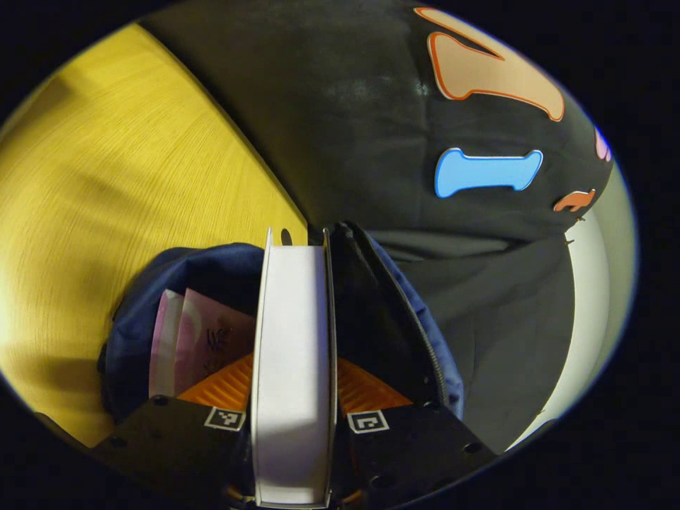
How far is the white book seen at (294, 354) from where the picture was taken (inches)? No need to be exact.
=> Depth: 4 inches.
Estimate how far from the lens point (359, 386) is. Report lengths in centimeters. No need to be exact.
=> Close to 9 centimeters.
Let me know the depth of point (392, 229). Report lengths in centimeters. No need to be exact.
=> It's 58 centimeters away.
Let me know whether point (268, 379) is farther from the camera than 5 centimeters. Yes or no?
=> Yes
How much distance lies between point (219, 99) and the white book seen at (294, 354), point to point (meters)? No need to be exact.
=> That's roughly 0.41 meters.
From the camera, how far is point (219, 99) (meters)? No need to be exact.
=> It's about 0.25 meters away.
